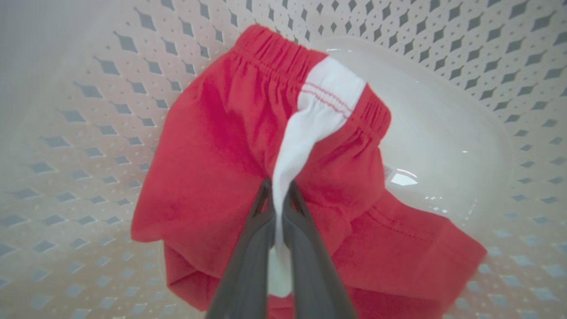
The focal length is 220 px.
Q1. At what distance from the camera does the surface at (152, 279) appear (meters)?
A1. 0.150 meters.

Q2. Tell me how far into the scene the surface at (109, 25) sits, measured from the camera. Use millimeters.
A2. 79 millimeters.

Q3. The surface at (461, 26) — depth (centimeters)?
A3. 10.5 centimeters.

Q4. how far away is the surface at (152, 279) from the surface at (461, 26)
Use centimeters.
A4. 24.4 centimeters.

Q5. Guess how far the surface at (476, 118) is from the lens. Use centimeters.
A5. 13.4 centimeters.

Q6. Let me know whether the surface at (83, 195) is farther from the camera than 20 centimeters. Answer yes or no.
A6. No.

